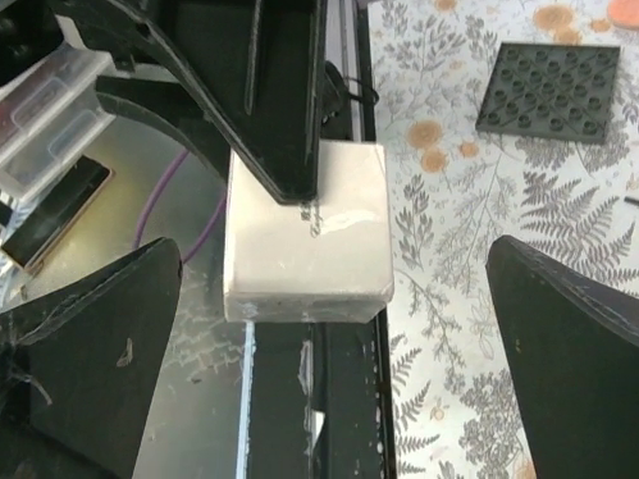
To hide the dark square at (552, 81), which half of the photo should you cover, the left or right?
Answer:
Right
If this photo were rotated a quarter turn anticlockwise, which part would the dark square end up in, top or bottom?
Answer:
Top
